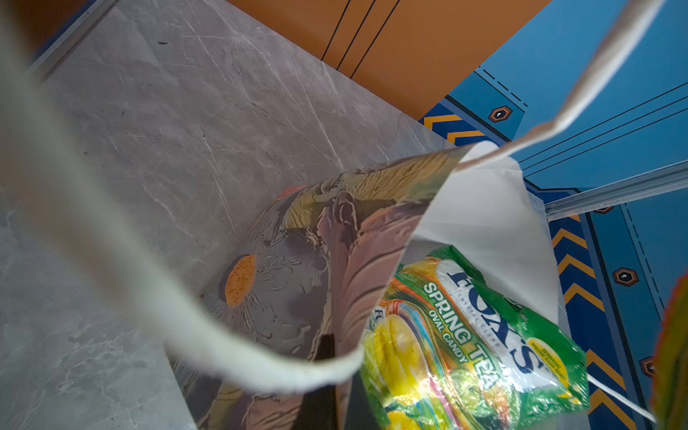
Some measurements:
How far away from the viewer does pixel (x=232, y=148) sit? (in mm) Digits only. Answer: 361
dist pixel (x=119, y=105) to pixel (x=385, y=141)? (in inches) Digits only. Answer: 17
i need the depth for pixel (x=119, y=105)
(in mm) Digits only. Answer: 310
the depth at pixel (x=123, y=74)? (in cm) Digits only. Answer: 32
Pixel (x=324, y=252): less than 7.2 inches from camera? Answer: Yes
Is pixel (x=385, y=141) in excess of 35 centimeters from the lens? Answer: Yes
